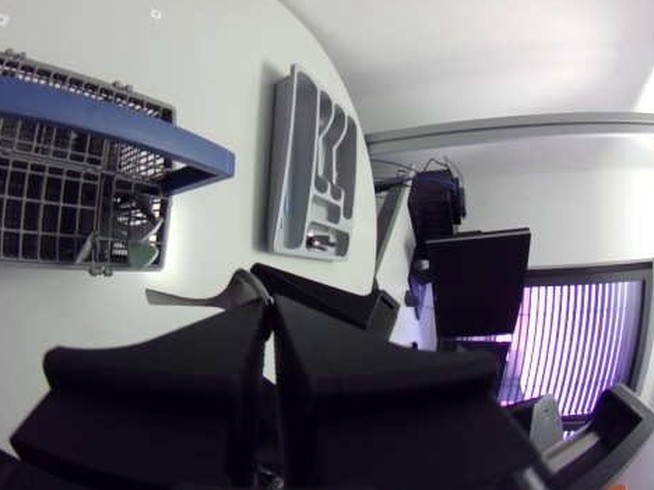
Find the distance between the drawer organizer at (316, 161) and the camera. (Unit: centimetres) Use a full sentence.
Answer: The drawer organizer at (316, 161) sits 65.4 centimetres from the camera.
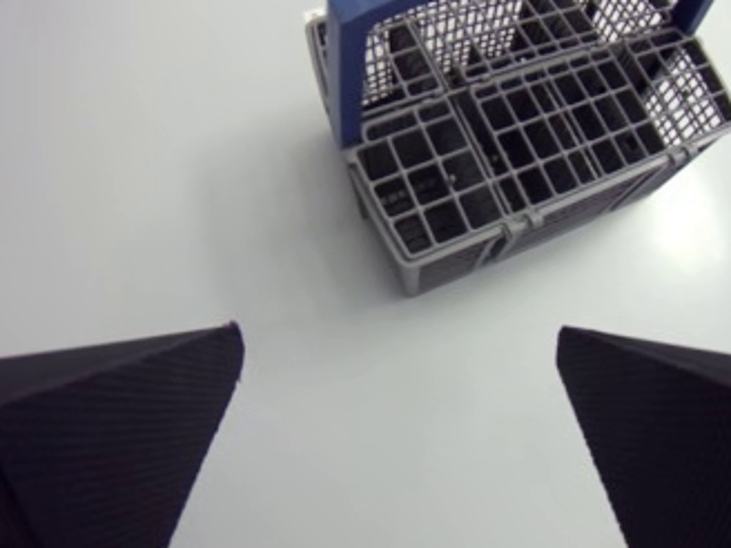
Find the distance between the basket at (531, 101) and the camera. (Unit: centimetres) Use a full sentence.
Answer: The basket at (531, 101) sits 23.2 centimetres from the camera.
